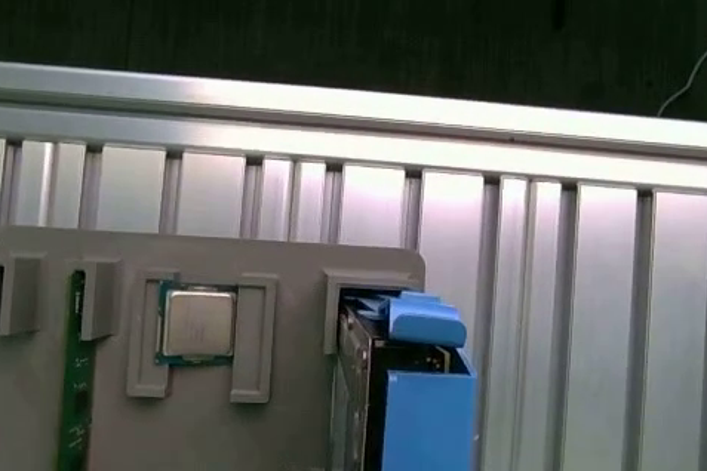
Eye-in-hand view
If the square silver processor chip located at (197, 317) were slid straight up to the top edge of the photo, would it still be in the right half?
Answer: no
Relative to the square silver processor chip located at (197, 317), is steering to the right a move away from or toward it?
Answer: away from
